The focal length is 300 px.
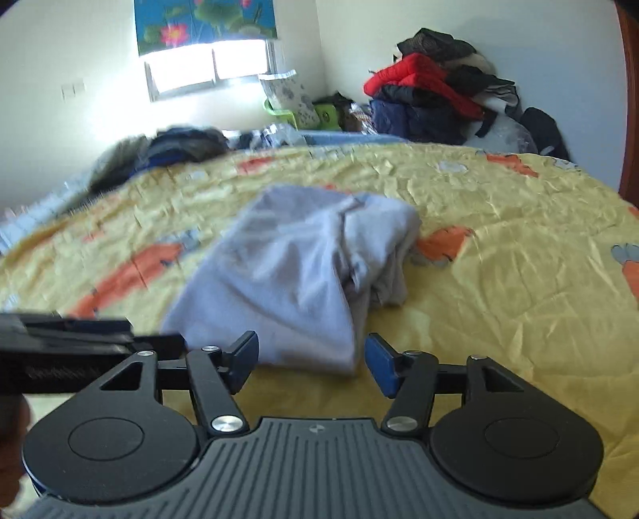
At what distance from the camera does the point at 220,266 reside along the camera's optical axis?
236 mm

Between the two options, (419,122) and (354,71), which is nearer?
(419,122)

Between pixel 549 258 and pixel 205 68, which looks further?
pixel 205 68

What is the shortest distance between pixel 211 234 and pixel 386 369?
0.32 metres

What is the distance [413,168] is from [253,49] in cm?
242.0

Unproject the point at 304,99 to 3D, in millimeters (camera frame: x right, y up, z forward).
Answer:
(-85, 1354, 2136)

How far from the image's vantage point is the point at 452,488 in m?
0.04

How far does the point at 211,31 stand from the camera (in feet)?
5.69

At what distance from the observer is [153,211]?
0.48 metres

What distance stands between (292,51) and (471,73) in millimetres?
1744

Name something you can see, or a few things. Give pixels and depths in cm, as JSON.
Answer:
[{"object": "pale blue garment", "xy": [296, 276], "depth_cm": 23.1}, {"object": "bed", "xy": [499, 280], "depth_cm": 22.3}]

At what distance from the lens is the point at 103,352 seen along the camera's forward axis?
0.10 metres

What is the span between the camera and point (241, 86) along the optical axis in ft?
6.97

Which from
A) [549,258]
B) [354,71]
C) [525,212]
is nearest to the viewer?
[549,258]

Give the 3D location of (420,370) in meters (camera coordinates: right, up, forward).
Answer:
(0.032, -0.031, 0.082)

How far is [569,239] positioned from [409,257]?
0.21 meters

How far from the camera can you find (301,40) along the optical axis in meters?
2.25

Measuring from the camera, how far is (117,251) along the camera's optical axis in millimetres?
376
